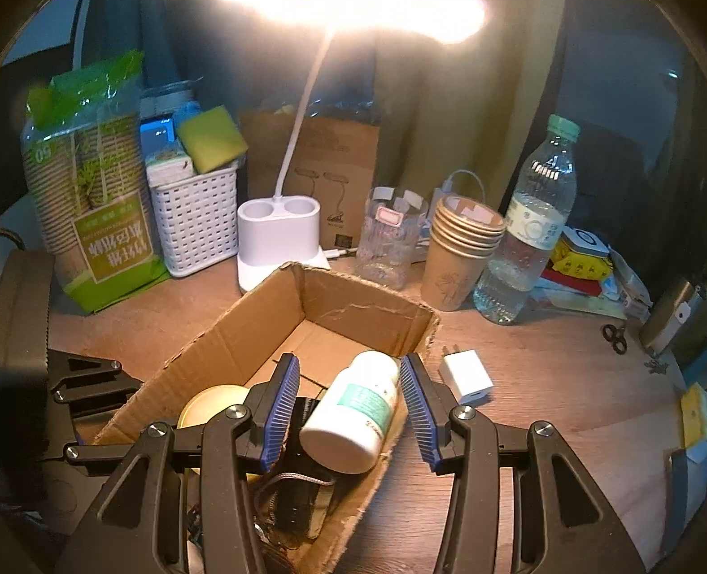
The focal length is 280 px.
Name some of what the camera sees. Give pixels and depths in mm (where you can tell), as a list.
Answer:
- water bottle [529, 245]
- white charger plug [466, 377]: 207 mm
- cardboard box [246, 339]: 191 mm
- tabletop [556, 397]: 212 mm
- small scissors [616, 337]
- white basket [194, 223]: 253 mm

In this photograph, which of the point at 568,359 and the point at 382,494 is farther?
the point at 568,359

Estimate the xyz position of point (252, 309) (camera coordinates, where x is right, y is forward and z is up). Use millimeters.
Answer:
(-73, 191, -16)

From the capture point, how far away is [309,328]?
24.9cm

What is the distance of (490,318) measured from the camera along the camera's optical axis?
11.42 inches

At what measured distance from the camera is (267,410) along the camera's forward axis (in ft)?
0.248

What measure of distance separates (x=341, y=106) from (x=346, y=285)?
248mm

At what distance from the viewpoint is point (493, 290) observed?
0.277m

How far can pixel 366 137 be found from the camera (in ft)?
0.791

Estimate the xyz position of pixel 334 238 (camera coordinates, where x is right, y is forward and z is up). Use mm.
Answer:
(-23, 341, 61)

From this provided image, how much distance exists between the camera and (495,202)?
382 mm

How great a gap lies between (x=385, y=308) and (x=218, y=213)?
0.206 metres

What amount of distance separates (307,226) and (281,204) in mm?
40

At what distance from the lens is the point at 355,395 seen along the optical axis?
137 mm

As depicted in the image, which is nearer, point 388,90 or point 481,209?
point 481,209

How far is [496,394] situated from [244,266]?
0.290 metres

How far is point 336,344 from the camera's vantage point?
239mm

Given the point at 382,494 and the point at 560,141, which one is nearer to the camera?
the point at 382,494
